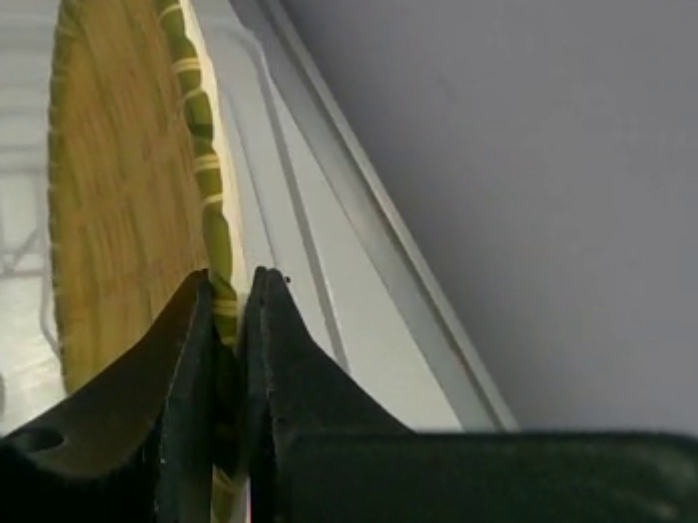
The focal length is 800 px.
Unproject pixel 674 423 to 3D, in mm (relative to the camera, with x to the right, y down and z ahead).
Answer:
(180, 89, 470)

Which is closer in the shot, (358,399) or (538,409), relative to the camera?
(358,399)

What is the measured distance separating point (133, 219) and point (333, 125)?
374 mm

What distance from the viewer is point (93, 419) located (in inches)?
3.17

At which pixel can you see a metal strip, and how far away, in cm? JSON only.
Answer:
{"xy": [358, 187], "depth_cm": 55.3}

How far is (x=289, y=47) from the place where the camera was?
574 millimetres

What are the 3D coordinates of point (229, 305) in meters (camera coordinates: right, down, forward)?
(-0.019, 0.007, 0.124)

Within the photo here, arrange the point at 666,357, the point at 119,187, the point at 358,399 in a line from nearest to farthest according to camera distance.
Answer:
the point at 358,399 < the point at 119,187 < the point at 666,357

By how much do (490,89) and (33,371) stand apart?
31.0 centimetres

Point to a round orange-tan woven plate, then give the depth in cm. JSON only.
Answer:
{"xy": [125, 161], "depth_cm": 20.3}

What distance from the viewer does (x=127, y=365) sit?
0.319ft

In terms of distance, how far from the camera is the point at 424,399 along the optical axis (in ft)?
1.654

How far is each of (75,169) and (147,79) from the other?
0.072m

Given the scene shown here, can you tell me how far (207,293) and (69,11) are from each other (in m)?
0.134

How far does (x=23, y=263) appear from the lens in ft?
1.374

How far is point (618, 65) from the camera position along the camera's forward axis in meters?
0.419

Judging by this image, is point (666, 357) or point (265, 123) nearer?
point (666, 357)

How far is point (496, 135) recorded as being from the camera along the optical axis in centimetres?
49.6

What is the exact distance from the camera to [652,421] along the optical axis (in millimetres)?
482
